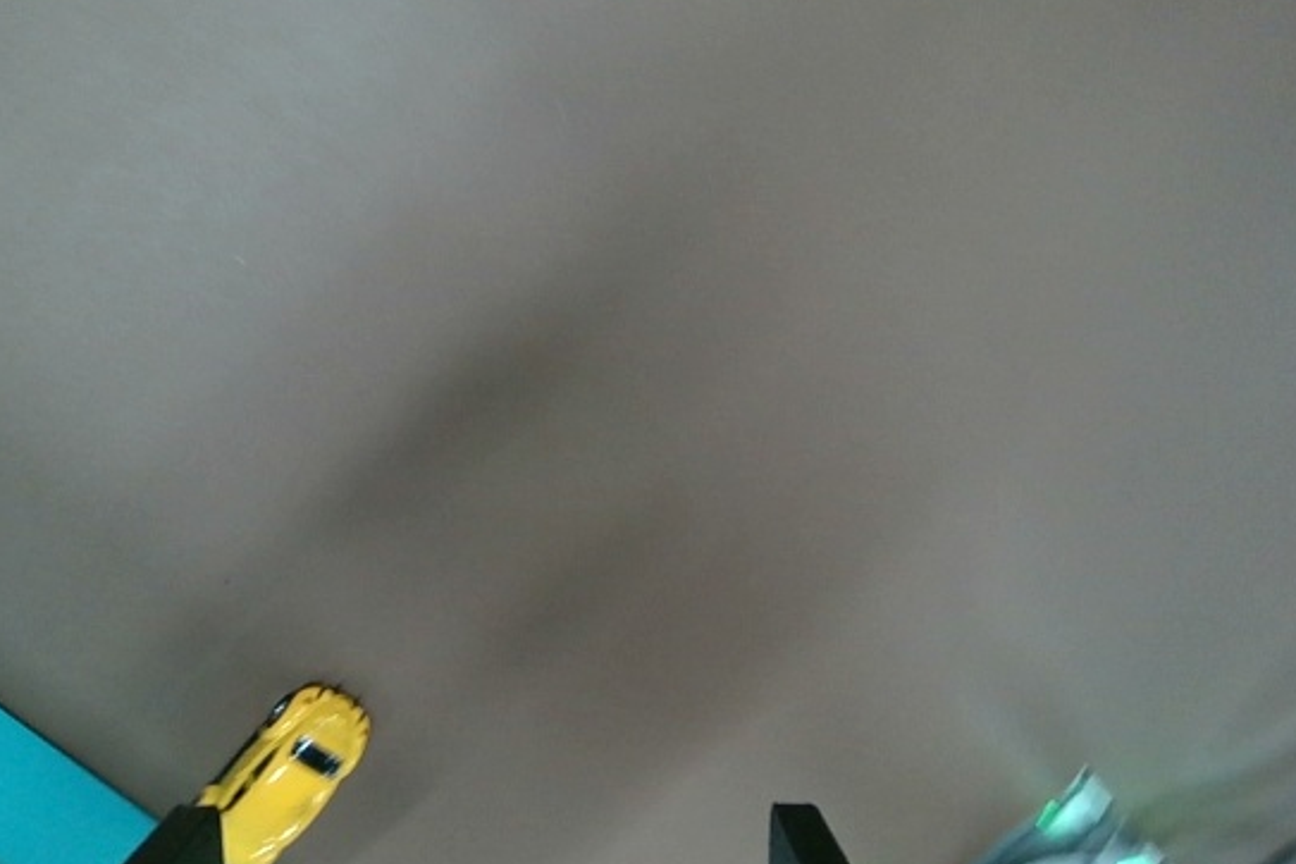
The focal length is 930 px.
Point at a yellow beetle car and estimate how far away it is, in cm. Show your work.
Pixel: (270, 793)
Edges: (245, 745), (321, 809)
Apparent size = sqrt((321 - 245)^2 + (809 - 745)^2) = 99 px
Real size: about 4.8 cm
Distance = focal length * real size / apparent size = 930 * 4.8 / 99 = 45.1 cm
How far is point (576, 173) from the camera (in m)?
0.398
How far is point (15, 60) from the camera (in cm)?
34.1
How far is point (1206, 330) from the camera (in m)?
0.495
